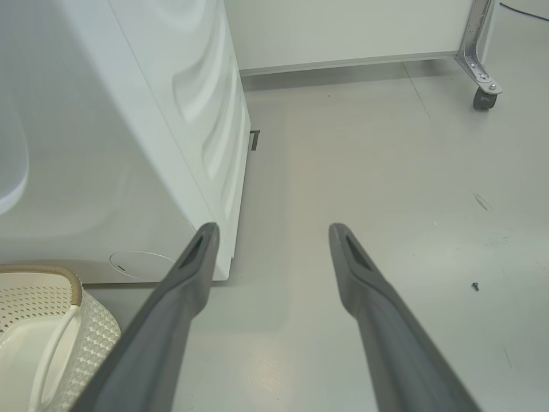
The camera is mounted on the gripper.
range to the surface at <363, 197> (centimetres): 62.2
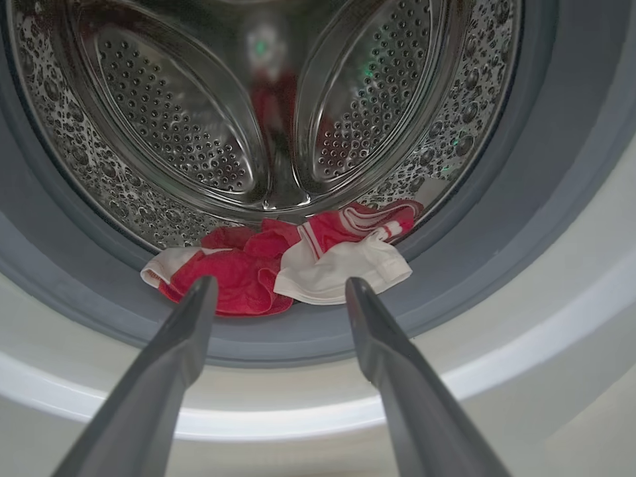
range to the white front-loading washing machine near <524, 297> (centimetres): 23.4
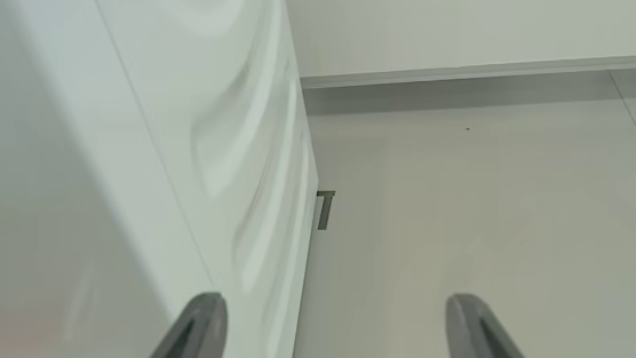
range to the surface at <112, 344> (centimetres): 33.0
